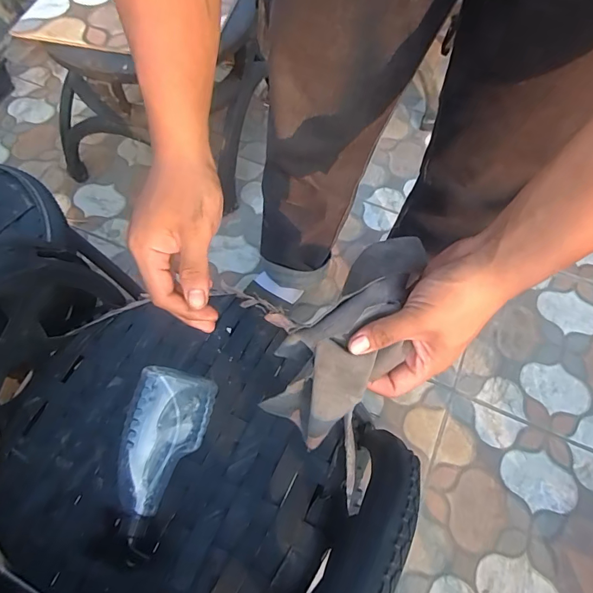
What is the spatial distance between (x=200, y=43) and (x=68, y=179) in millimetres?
997

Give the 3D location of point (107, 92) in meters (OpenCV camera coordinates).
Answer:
(-0.369, -0.398, 0.822)

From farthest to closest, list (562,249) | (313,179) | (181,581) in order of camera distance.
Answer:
(313,179) → (181,581) → (562,249)

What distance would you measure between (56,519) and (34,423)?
126 millimetres

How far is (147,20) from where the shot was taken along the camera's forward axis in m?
0.30

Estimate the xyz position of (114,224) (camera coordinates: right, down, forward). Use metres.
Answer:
(-0.462, -0.184, 1.071)

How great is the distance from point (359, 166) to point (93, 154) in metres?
0.88

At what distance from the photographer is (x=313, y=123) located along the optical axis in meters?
0.54

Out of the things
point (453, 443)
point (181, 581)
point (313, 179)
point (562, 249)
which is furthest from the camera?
point (453, 443)

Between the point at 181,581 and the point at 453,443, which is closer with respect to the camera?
the point at 181,581

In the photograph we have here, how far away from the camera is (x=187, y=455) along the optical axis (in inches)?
20.81

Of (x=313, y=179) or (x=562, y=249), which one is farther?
(x=313, y=179)

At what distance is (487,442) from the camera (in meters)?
0.84

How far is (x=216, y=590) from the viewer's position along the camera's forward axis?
1.562 feet

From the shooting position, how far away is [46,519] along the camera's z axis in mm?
504

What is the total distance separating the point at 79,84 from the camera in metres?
0.97

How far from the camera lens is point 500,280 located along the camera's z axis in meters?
0.32

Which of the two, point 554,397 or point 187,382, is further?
point 554,397

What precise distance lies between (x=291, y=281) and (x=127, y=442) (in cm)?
48.4

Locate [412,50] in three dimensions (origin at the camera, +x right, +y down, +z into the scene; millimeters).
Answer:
(129, -275, 471)

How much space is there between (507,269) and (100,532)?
20.68 inches

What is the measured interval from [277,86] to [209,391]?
389 millimetres

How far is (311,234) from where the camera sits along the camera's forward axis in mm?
743
